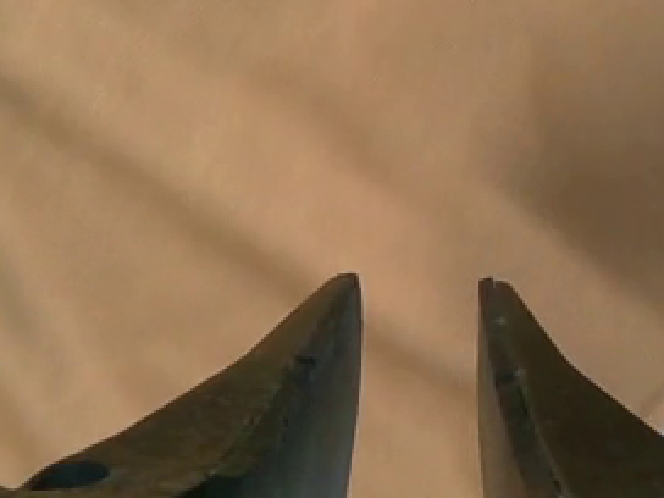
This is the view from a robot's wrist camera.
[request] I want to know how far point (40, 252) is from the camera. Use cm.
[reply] Roughly 21.9 cm.
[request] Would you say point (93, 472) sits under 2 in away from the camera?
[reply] No.
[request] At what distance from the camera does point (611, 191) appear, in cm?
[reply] Roughly 17.2 cm.
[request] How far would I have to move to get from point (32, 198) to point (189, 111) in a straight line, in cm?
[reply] Roughly 4.6 cm.
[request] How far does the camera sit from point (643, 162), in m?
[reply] Roughly 0.167 m.
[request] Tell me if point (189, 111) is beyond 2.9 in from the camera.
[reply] Yes.
